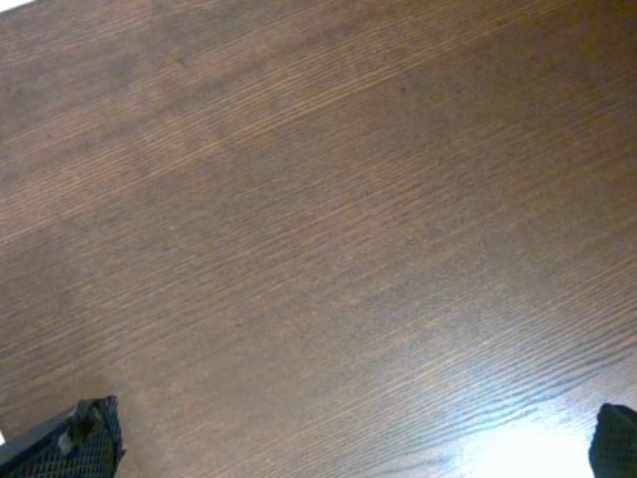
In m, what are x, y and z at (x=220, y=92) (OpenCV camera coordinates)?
(-0.071, -0.107, 0.371)

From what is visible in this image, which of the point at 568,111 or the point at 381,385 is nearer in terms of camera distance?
the point at 381,385

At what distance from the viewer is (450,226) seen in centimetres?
36.8

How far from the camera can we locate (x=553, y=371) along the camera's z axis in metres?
0.361

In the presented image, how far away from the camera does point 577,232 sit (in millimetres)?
372

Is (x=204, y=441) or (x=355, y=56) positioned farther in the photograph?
(x=355, y=56)

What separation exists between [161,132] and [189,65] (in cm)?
5.4

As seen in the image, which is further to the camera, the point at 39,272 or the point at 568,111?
the point at 568,111

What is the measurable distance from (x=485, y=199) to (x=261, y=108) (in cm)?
18.1

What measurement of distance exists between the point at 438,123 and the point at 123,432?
0.315 metres

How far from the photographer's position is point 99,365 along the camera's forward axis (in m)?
0.349

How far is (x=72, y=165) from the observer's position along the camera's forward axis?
36.2 cm

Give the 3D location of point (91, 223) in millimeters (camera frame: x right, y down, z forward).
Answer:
(-158, -11, 358)

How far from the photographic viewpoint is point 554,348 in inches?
14.29

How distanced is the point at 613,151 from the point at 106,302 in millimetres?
398

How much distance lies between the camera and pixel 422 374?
357 millimetres

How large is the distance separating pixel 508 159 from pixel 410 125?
0.081 metres

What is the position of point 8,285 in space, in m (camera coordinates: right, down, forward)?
(-0.211, 0.032, 0.352)

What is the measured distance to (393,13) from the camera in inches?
15.07

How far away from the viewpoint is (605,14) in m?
0.391

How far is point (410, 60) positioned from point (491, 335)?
218 mm
